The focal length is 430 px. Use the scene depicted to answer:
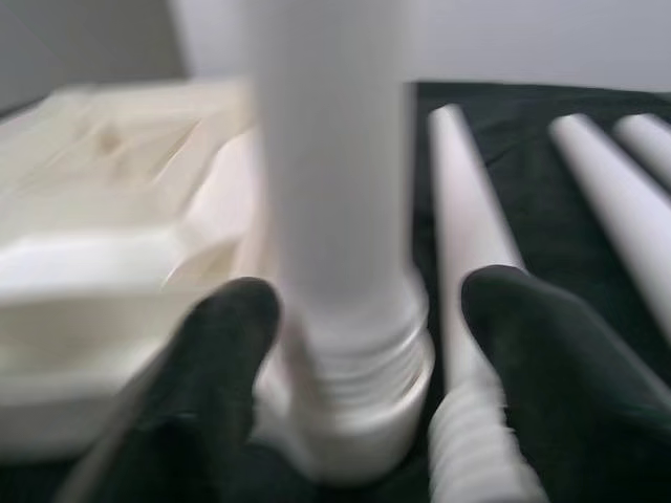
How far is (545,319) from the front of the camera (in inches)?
2.75

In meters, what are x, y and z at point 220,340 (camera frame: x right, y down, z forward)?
(-0.019, 0.015, 0.069)

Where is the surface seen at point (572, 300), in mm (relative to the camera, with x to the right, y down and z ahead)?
(41, 10, 73)

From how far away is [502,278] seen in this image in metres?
0.089

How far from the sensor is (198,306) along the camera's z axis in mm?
78

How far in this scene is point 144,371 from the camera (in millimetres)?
62

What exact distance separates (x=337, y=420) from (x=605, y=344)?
74 millimetres

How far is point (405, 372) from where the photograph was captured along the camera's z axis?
118 millimetres

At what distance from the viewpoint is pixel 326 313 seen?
0.325 ft

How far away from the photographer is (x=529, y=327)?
7.1 centimetres

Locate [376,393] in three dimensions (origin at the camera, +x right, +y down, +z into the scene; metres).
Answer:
(0.011, 0.041, 0.116)

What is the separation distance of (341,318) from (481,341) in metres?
0.031

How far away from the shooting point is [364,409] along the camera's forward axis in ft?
0.379

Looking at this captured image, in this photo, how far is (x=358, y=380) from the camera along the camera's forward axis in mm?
113
